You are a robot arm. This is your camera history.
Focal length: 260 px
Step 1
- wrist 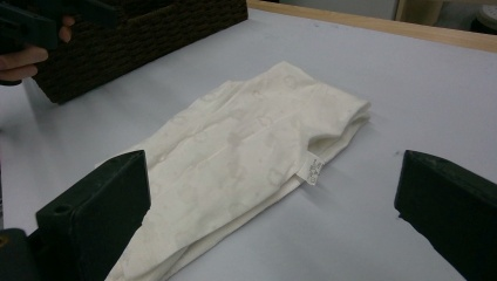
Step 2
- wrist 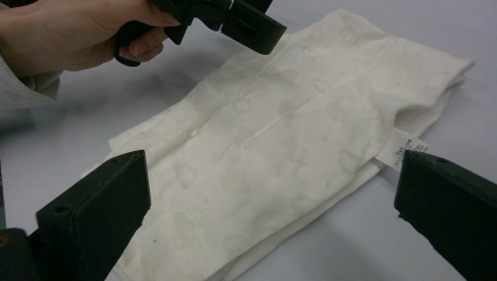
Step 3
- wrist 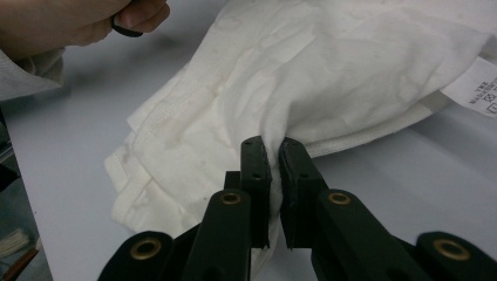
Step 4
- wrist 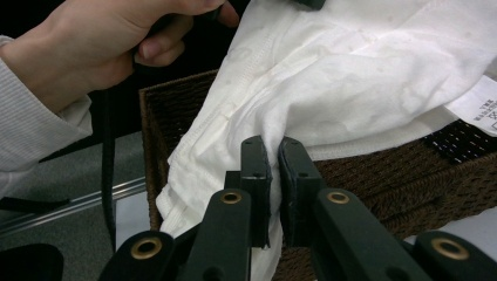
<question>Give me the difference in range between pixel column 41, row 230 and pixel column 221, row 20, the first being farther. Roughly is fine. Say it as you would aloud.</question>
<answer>eight hundred ninety-three millimetres</answer>
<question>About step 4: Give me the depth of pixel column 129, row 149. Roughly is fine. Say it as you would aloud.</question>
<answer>one thousand three hundred fifty-seven millimetres</answer>
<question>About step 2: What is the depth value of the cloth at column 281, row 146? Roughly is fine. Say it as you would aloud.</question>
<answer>one hundred fifty-eight millimetres</answer>
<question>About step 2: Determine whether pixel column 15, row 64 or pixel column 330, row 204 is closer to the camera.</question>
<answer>pixel column 330, row 204</answer>
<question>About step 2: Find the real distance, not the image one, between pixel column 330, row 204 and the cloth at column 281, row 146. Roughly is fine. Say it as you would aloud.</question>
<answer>forty-four millimetres</answer>
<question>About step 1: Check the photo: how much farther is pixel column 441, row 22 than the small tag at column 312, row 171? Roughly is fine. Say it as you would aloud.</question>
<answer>one thousand three hundred ninety millimetres</answer>
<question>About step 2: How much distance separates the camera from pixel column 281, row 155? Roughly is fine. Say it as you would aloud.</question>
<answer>one hundred fifty-four millimetres</answer>
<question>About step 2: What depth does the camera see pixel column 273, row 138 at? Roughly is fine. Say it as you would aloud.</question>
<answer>one hundred sixty-two millimetres</answer>
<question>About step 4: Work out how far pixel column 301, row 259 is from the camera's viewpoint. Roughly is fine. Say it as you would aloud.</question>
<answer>two hundred five millimetres</answer>
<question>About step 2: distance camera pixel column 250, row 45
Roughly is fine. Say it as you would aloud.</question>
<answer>one hundred seventy-six millimetres</answer>
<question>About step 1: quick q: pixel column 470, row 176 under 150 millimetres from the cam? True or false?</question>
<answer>true</answer>
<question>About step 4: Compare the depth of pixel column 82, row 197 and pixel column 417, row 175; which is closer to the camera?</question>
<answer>pixel column 417, row 175</answer>
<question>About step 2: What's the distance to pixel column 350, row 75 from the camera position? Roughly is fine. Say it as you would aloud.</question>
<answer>two hundred millimetres</answer>
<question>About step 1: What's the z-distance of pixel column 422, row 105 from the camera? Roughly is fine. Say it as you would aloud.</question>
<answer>two hundred forty-eight millimetres</answer>
